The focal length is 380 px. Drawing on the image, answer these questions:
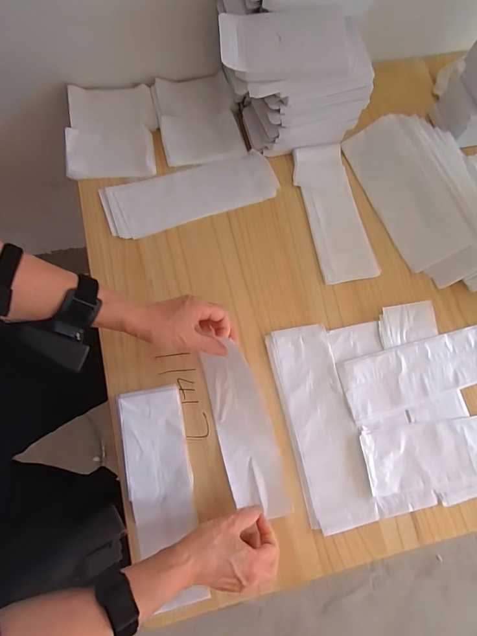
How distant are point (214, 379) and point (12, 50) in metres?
0.578

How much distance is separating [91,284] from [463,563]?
1078 mm

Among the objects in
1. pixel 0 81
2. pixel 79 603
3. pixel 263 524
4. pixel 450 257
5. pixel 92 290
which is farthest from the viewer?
pixel 0 81

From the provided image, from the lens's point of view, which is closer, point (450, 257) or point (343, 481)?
point (343, 481)

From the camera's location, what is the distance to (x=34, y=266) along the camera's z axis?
36.7 cm

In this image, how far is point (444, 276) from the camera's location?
55.6 centimetres

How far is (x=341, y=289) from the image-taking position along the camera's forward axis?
0.559 meters

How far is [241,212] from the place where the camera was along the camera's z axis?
22.62 inches

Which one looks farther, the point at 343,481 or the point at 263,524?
the point at 343,481

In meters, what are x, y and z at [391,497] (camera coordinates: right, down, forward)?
(0.196, 0.229, 0.479)

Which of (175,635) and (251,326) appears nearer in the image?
(251,326)

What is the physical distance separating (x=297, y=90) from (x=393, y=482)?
0.524m

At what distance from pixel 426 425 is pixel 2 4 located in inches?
31.48

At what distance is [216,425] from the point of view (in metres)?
0.496

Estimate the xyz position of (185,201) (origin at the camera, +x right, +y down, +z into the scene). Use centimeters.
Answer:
(-8.1, -17.9, 57.3)

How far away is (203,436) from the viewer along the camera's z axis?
1.618ft

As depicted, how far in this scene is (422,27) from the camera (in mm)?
600

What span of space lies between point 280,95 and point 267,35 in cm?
6.5

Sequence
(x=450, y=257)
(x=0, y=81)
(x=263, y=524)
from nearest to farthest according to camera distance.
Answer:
1. (x=263, y=524)
2. (x=450, y=257)
3. (x=0, y=81)

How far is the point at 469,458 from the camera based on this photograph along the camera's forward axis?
499mm

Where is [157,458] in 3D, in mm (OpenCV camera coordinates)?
(-102, 177, 473)

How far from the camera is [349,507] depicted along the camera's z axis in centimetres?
47.3

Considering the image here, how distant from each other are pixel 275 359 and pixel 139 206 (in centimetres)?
30.4
